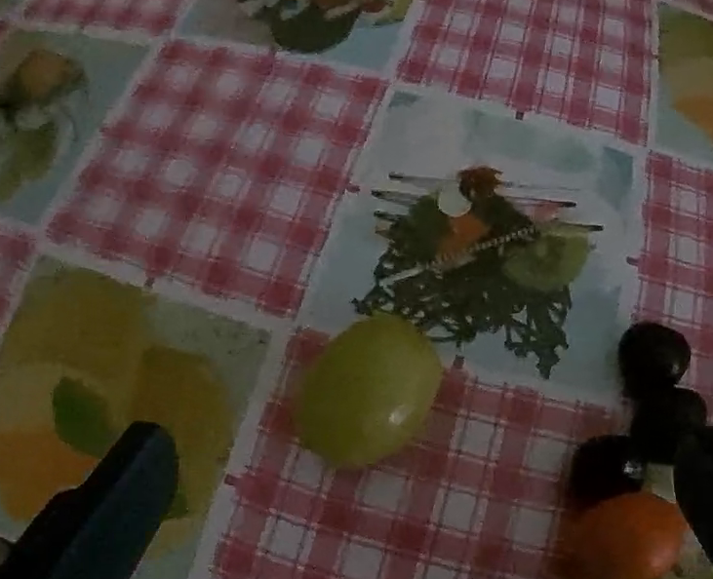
The distance from the camera to the point at (516, 248) is twenty-three centimetres.
Of the point at (612, 4) and the point at (67, 449), the one in front from the camera's view is the point at (67, 449).
The segment joining the point at (532, 144) and the point at (100, 452) has a length of twenty-two centimetres.
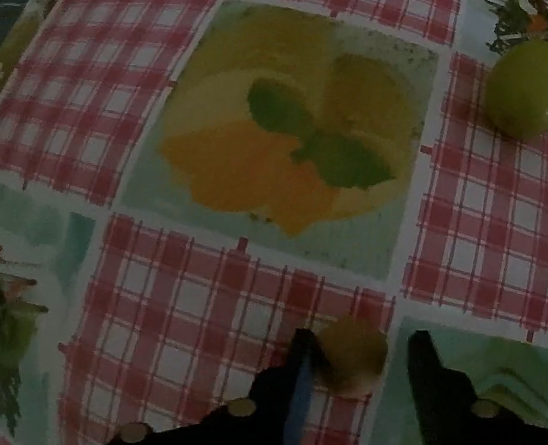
The distance from the camera to the point at (499, 327) is twelve centimetres.
The segment joining the point at (499, 327) and the point at (439, 268) has a length of four centimetres.
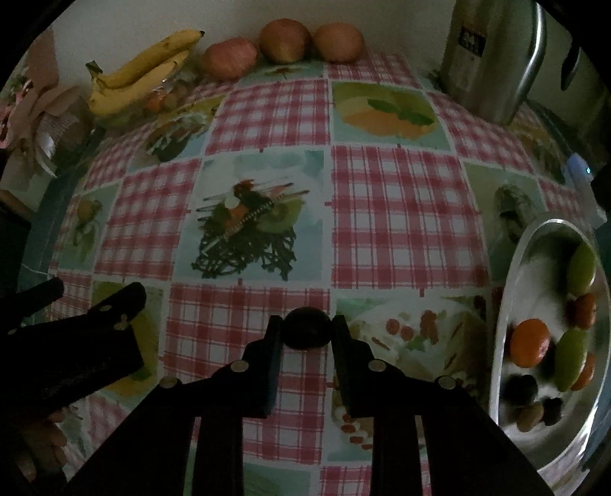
The distance from the camera to the point at (274, 170) is eighteen centimetres.
The segment joining the point at (180, 179) and the point at (289, 159) has a length of eleven centimetres.
